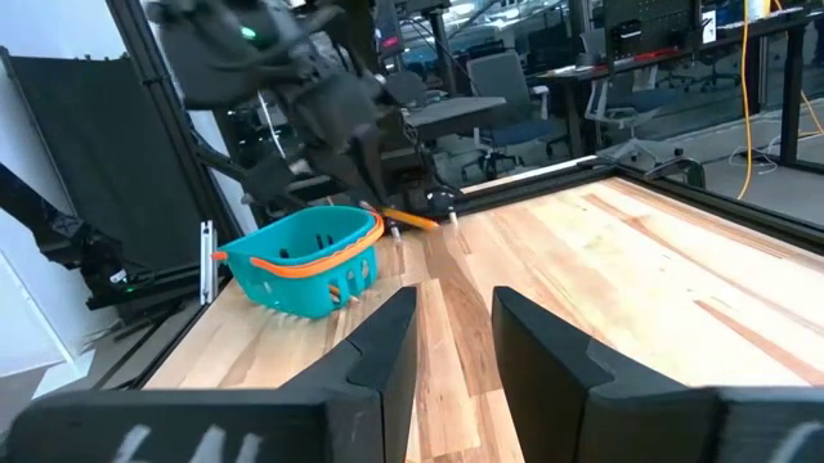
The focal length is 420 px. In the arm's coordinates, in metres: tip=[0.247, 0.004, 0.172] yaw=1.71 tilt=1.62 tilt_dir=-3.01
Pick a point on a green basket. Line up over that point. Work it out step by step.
Green basket: at (303, 263)
Where the gripper would land: below the picture
Error right in the picture ≈ -0.165 m
Error up in the picture ≈ 0.333 m
Picture right, in the arm's axes = (cos(yaw), sin(yaw)) = (cos(1.71), sin(1.71)) = (-0.139, 0.990)
Picture up, in the arm's axes = (-sin(yaw), cos(yaw)) = (-0.990, -0.139)
Move = error right * picture right + error up * picture up = -0.165 * (-0.139, 0.990) + 0.333 * (-0.990, -0.139) = (-0.307, -0.210) m
Goal = tip + move = (0.247, 0.004) + (-0.307, -0.210) = (-0.060, -0.206) m
Distance to move = sqrt((-0.307)^2 + (-0.210)^2) = 0.372 m
Lined up before moving (within 0.02 m)? 0.372 >= 0.02, so no
